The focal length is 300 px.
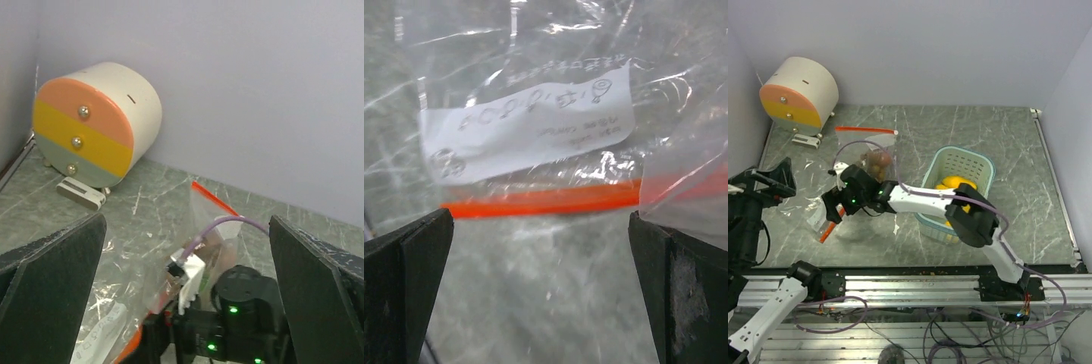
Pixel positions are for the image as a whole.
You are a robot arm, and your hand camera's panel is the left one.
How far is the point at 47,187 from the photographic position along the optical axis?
0.682 metres

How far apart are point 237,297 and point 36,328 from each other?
265 mm

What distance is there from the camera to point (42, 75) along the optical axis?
740 millimetres

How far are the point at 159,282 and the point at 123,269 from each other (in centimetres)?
7.8

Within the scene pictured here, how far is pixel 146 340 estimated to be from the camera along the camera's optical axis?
14.04 inches

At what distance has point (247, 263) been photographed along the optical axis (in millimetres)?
733

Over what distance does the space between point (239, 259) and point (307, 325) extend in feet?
2.166

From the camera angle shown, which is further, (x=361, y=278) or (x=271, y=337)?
(x=271, y=337)

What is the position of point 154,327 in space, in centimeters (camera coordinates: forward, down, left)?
(35.3, 17.3, 3.3)

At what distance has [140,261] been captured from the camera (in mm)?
632

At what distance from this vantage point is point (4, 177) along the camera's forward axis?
0.664 metres

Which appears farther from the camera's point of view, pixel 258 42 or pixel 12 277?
pixel 258 42

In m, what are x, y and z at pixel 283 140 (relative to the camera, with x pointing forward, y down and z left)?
(0.817, -0.116, -0.284)

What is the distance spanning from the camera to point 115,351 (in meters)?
0.491

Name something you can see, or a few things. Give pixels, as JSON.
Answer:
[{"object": "thin purple cable", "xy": [236, 218]}]

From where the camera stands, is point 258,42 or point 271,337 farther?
point 258,42

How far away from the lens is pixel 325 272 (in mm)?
83

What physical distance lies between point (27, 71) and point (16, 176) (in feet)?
0.780
